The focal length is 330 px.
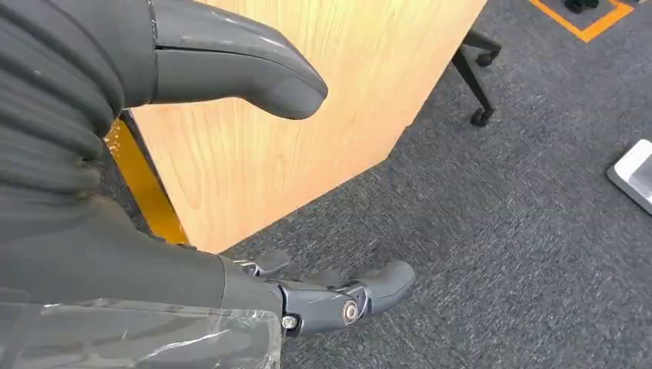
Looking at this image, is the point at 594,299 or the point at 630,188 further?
the point at 630,188

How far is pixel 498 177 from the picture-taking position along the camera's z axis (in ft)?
3.81

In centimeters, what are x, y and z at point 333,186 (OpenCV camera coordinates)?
(1.9, -0.1, 94.7)

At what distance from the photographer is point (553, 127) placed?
54.73 inches

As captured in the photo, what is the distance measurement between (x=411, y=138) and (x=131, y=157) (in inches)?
33.99

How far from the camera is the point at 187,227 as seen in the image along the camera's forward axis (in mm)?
611

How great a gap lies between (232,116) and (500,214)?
962 millimetres

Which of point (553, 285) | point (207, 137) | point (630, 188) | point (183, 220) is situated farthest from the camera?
point (630, 188)

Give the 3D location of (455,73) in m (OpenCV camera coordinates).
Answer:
(0.546, -0.480, 1.401)

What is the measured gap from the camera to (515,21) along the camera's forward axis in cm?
177.4

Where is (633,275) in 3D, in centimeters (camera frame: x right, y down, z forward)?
(102.6, 29.7, 110.0)

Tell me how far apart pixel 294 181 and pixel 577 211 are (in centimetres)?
106.8

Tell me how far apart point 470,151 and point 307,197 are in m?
0.66

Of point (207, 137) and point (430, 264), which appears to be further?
point (430, 264)

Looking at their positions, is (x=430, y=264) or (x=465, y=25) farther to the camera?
(x=430, y=264)

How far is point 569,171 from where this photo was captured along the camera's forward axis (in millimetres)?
1279

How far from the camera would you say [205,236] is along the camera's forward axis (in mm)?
690

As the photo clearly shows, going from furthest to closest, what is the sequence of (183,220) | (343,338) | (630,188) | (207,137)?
(630,188) > (343,338) > (183,220) > (207,137)

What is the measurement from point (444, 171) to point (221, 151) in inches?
32.73

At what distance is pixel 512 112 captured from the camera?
137.0 centimetres

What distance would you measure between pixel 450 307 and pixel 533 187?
60.1 cm

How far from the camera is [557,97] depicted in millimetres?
1520

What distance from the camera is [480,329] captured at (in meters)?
0.88
